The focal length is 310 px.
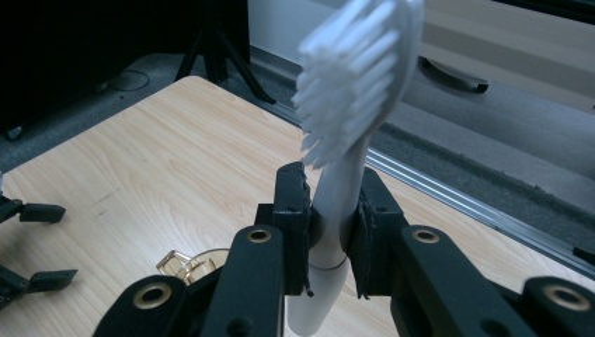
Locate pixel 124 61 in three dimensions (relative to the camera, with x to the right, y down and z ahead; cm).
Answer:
(-83.9, -52.8, 147.5)

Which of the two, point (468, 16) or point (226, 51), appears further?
point (226, 51)

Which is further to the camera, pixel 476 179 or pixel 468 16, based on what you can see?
pixel 476 179

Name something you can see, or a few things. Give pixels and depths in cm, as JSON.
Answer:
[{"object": "white toothbrush", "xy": [336, 204], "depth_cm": 8.3}]

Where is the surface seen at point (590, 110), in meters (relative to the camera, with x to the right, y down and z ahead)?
(0.997, -0.200, 1.027)

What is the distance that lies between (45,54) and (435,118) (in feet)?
5.586

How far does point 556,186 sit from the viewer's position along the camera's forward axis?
1230mm

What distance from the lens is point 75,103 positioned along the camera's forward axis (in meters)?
1.448

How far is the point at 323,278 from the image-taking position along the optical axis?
10.0cm

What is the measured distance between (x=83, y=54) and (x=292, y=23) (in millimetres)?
958

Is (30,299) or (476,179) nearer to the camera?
(30,299)

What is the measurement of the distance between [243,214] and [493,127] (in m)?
1.480

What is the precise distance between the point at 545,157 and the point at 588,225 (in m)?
0.329

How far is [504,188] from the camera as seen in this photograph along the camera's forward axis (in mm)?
1210

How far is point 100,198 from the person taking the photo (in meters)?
0.407

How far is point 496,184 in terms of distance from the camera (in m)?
1.222

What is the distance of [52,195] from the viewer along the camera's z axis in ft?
1.334

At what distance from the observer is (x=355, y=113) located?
6.4cm
